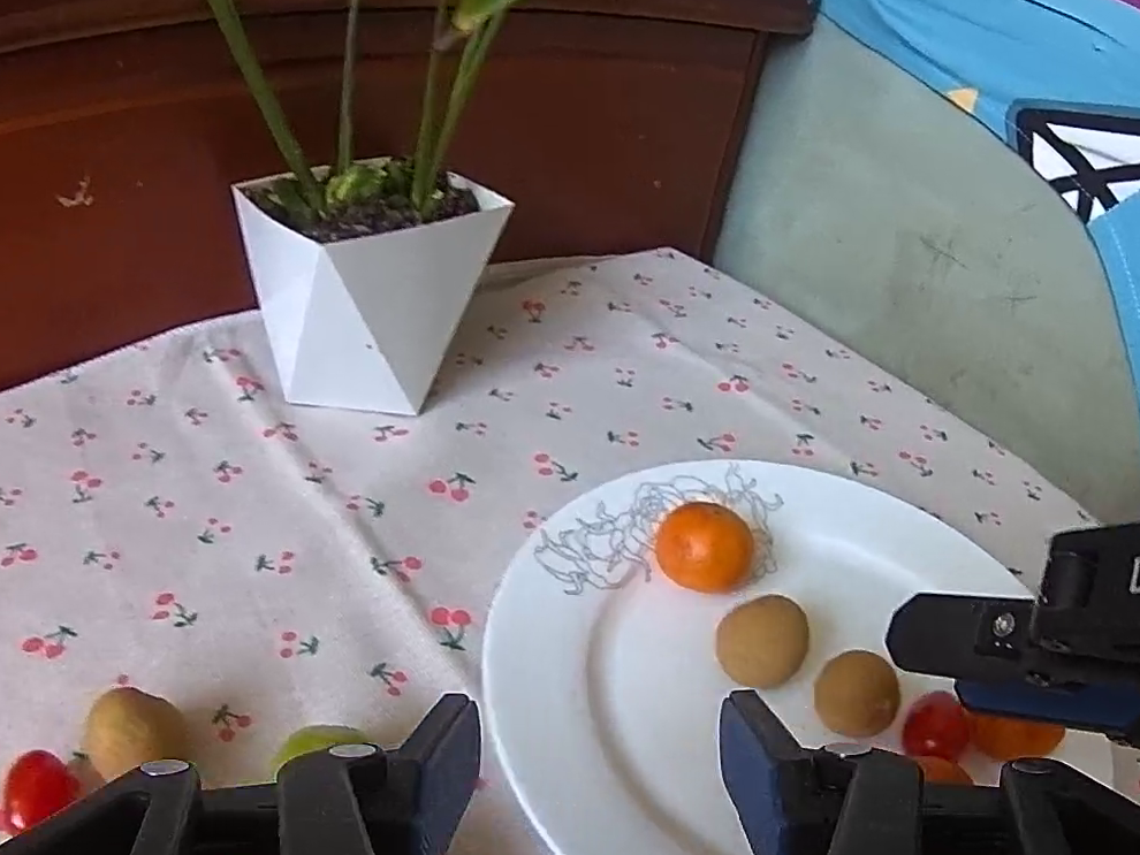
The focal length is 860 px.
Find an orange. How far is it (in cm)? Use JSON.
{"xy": [701, 544], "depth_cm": 27.0}
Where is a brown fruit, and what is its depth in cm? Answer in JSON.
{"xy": [765, 633], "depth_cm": 24.9}
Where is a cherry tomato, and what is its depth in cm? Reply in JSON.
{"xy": [36, 788], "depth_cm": 17.3}
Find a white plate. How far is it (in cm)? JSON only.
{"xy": [605, 685], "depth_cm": 24.9}
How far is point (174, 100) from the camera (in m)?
0.28
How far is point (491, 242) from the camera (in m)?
0.32
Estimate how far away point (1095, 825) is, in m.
0.08
